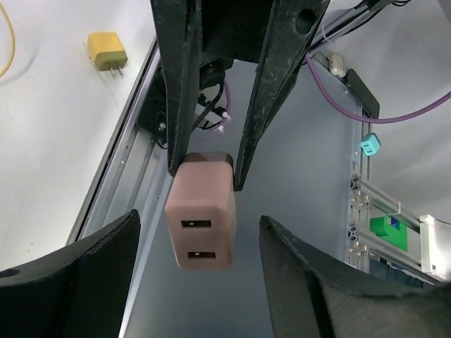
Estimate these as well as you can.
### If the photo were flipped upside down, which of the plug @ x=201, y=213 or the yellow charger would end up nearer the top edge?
the plug

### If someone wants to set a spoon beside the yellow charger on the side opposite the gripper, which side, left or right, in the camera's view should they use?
left

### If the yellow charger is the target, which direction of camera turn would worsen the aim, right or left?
right

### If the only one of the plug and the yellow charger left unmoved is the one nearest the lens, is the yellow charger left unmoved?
no

